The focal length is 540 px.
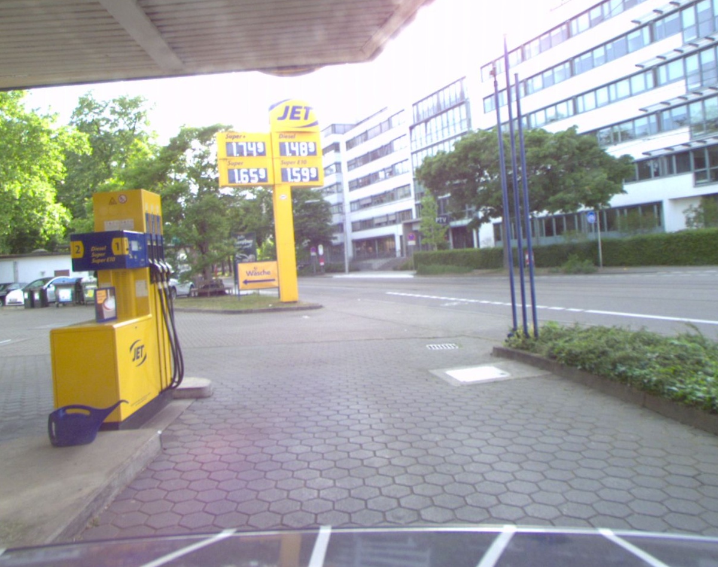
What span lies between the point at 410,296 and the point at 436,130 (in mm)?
40583

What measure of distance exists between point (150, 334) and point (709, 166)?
39256mm

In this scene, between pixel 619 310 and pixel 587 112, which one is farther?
pixel 587 112

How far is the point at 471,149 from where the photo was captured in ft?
110

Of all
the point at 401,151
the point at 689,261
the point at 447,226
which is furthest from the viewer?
the point at 401,151

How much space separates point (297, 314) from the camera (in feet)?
61.5

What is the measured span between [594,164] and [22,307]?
31670 millimetres

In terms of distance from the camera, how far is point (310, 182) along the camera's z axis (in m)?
21.0

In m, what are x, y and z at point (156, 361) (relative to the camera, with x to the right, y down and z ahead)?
(-2.16, 0.82, 5.72)

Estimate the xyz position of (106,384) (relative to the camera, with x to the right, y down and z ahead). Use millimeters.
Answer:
(-2154, 849, 4550)

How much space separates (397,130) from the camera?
226ft

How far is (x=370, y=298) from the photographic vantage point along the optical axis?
24.7m

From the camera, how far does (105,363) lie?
4.53 metres

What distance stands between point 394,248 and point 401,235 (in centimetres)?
262

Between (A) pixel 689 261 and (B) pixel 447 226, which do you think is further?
(B) pixel 447 226

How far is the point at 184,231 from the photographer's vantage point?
911 inches

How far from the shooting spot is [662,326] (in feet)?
40.0

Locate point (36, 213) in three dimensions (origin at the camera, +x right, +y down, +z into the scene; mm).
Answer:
(-20929, -4504, 33813)

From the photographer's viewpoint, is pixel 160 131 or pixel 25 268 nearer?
pixel 25 268

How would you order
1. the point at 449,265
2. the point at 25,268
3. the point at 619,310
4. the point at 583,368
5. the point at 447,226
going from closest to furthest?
the point at 583,368
the point at 619,310
the point at 25,268
the point at 449,265
the point at 447,226

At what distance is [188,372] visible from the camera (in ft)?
29.6

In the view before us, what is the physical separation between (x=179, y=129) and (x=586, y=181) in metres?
21.7

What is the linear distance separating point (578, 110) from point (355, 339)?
128 feet
